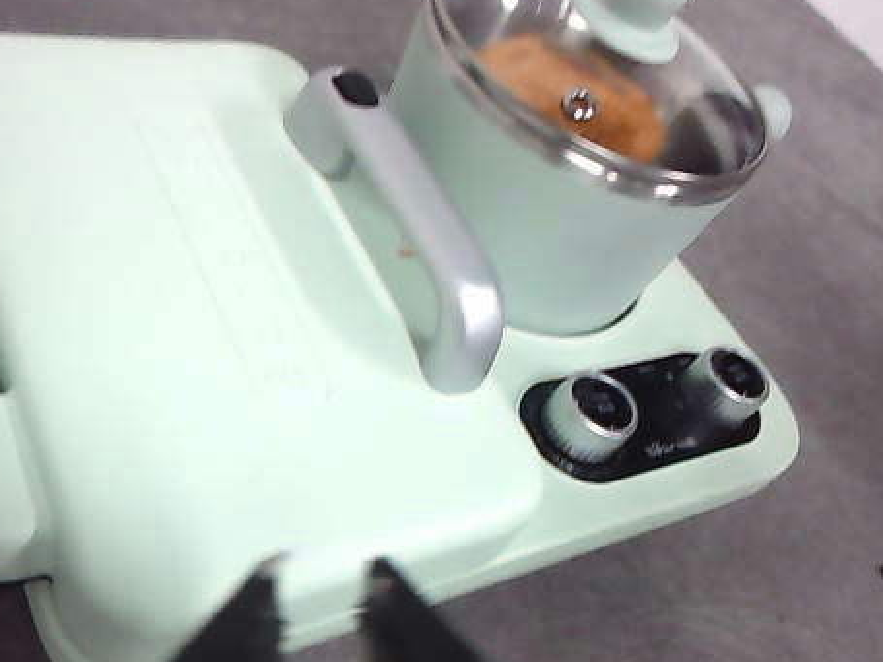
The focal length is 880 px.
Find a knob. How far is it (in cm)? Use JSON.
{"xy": [588, 412], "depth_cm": 35.0}
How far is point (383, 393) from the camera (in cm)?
30.2
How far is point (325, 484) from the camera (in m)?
0.272
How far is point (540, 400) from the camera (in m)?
0.365
